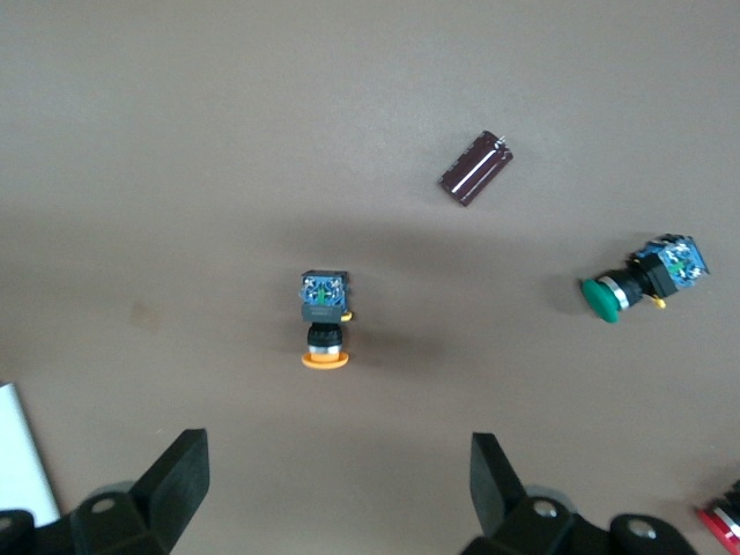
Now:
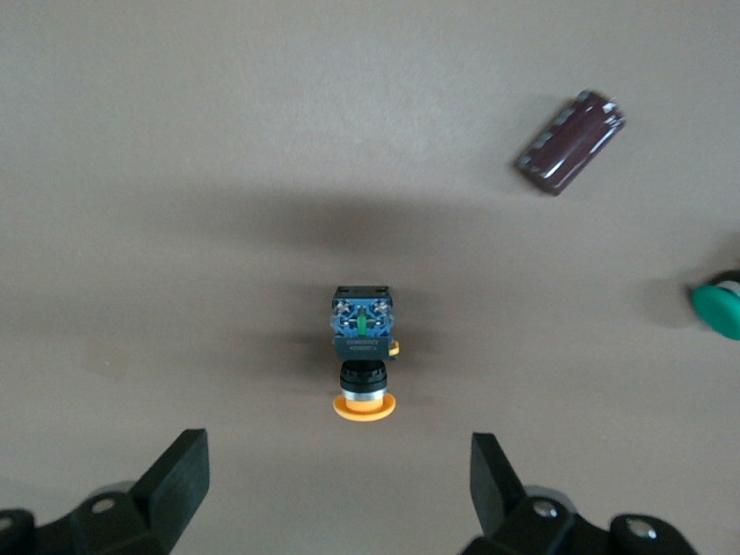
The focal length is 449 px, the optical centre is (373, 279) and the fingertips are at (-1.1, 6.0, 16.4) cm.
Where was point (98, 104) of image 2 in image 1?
[149, 132]
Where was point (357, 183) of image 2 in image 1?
[325, 194]
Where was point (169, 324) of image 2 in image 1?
[190, 293]
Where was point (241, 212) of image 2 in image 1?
[243, 213]
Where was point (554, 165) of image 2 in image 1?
[459, 184]
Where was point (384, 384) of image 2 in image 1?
[339, 342]
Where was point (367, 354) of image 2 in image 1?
[325, 318]
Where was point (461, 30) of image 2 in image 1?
[399, 87]
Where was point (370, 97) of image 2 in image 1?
[334, 133]
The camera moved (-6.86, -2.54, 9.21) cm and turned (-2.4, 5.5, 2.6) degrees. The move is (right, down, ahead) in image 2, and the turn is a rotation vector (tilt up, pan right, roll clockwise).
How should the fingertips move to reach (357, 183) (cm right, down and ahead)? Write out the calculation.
In image 1: (325, 194)
Lens distortion: small
With the camera's turn undone = (325, 194) rotated by (2.4, -5.5, -2.6) degrees = (276, 176)
Disparity in x = 276 - 357 = -81 px
Pixels from centre = 276 - 373 = -97 px
Depth = (focal length * move right - pixels from centre * move ahead) / disparity = (449 * (-6.86) - (-97) * 9.21) / (-81) = (-3080.14 - (-893.37)) / (-81) = -2186.77 / (-81) = 27.0 cm
Right of the camera = (x - centre x) * depth / focal length = (357 - 373) * 27.0 / 449 = -1.0 cm
Down from the camera = (y - centre y) * depth / focal length = (183 - 279) * 27.0 / 449 = -5.8 cm
Offset = (right, down, depth) - fingertips = (-1.0, -5.8, 27.0) - (-1.1, 6.0, 16.4) = (0.1, -11.8, 10.6) cm
Between the fingers? no
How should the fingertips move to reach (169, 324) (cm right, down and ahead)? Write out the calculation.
In image 1: (190, 293)
Lens distortion: small
With the camera's turn undone = (190, 293) rotated by (2.4, -5.5, -2.6) degrees = (138, 284)
Disparity in y = 284 - 324 = -40 px
Pixels from centre = 284 - 279 = 5 px
Depth = (focal length * move down - pixels from centre * move ahead) / disparity = (449 * (-2.54) - 5 * 9.21) / (-40) = (-1140.46 - 46.05) / (-40) = -1186.51 / (-40) = 29.7 cm
Right of the camera = (x - centre x) * depth / focal length = (169 - 373) * 29.7 / 449 = -13.5 cm
Down from the camera = (y - centre y) * depth / focal length = (324 - 279) * 29.7 / 449 = 3.0 cm
Offset = (right, down, depth) - fingertips = (-13.5, 3.0, 29.7) - (-1.1, 6.0, 16.4) = (-12.4, -3.0, 13.3) cm
Between the fingers? no
